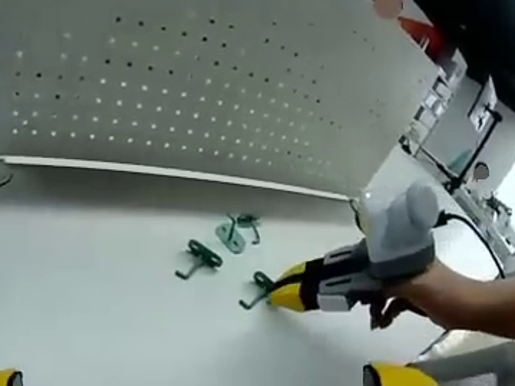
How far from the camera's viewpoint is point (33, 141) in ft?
0.997

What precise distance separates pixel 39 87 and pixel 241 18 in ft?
0.829

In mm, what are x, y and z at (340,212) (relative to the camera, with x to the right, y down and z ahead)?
(176, 35, 619)

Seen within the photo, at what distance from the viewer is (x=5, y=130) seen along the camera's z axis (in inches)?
10.79

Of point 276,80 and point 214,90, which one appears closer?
point 214,90

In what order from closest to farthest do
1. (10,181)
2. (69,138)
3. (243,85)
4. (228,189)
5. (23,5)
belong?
(23,5) < (10,181) < (69,138) < (243,85) < (228,189)

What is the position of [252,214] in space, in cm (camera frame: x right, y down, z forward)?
(-0.6, 3.1, 43.6)

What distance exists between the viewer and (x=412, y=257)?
239 millimetres

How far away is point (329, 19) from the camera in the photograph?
37.0 centimetres

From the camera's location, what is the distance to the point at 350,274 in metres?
0.285

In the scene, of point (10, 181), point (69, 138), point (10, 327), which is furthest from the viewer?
point (69, 138)

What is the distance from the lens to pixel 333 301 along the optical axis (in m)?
0.284

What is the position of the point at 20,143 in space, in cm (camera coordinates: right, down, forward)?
(-29.3, -7.5, 29.5)

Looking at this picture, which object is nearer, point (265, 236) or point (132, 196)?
point (132, 196)

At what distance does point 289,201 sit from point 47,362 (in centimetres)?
44.9

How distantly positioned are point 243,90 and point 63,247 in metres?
0.297

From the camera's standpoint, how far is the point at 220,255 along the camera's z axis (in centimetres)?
35.8

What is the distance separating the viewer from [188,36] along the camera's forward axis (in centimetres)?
31.7

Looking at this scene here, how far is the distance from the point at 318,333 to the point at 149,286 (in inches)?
8.08

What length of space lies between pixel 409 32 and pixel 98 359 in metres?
4.684

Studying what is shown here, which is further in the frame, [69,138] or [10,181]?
[69,138]

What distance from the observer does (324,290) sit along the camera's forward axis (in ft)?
0.946

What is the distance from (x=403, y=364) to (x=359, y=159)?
0.393 metres
